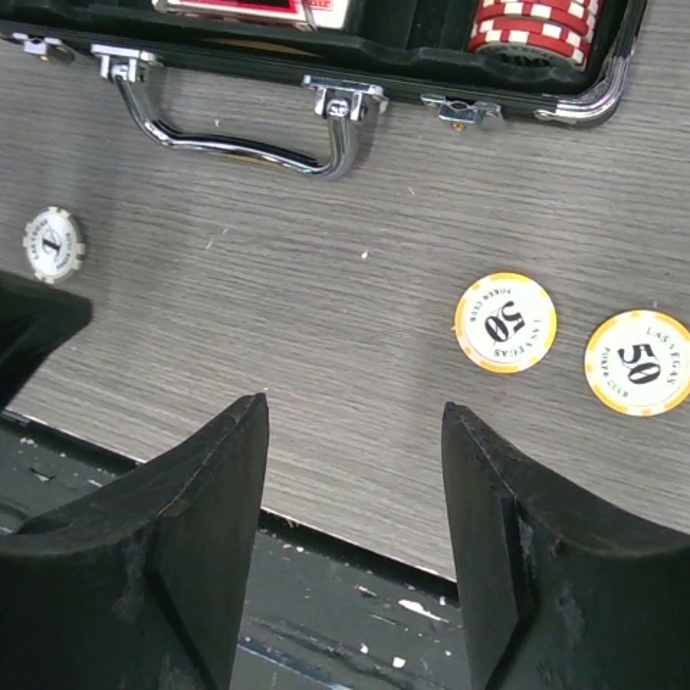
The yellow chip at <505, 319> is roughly 3.9 cm across.
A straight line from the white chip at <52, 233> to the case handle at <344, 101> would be 18.2 cm long.
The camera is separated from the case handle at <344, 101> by 23.1 cm.
